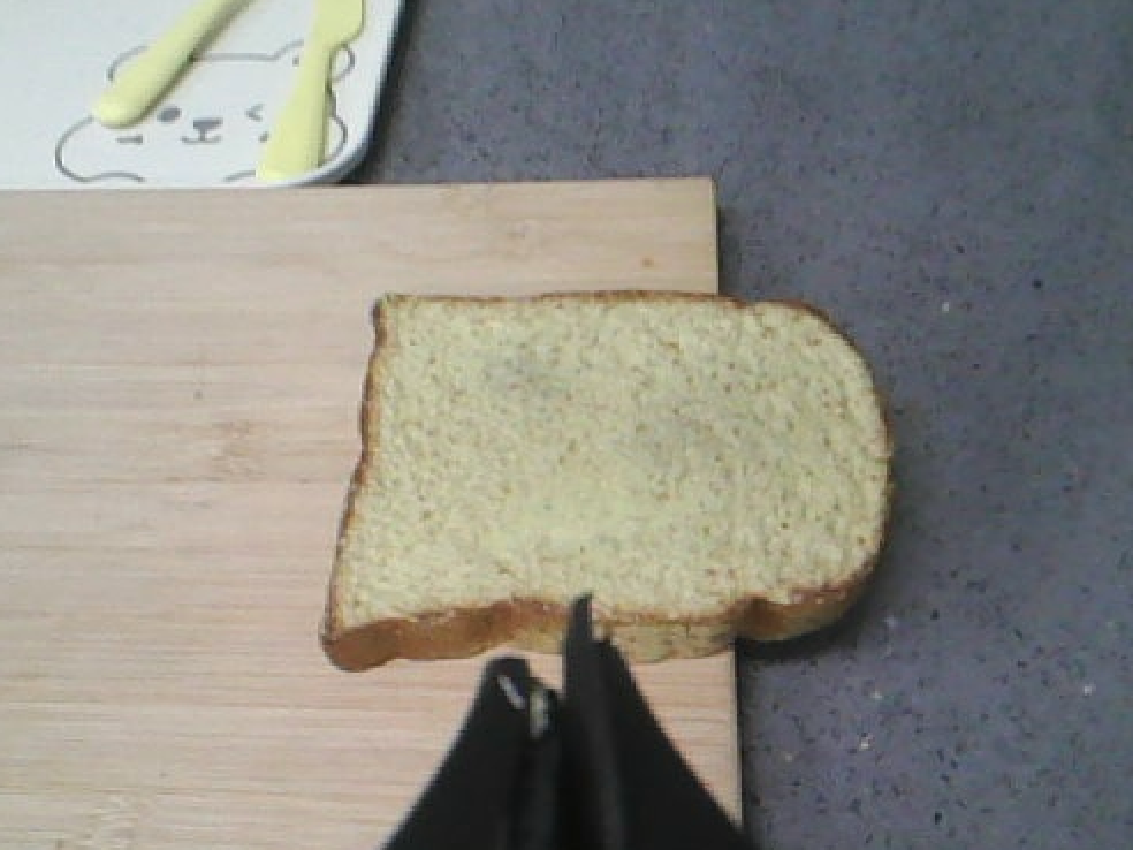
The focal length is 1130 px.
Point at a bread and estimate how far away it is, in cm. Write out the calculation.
Pixel: (673, 457)
Endpoints: (353, 482), (888, 476)
Size in the image = sqrt((888 - 353)**2 + (482 - 476)**2) = 535 px
Physical size ~ 13.7 cm
Distance = focal length * physical size / size in the image = 1130 * 13.7 / 535 = 28.9 cm
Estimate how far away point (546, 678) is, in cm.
10.5
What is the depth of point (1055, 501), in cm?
31.8
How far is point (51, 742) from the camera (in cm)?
28.0
